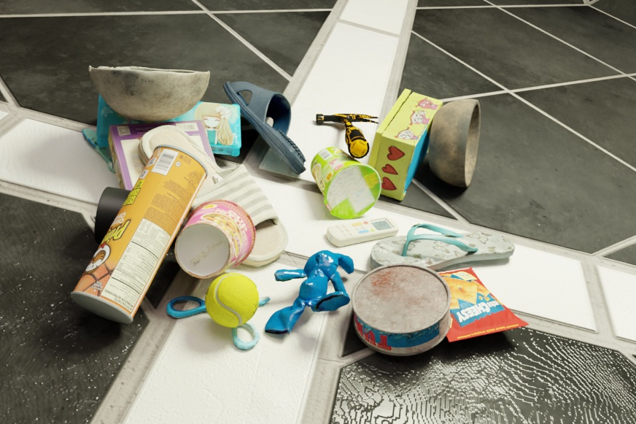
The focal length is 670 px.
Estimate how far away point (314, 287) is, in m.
0.855
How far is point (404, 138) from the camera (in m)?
1.185
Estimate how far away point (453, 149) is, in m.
1.205
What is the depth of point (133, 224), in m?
0.784
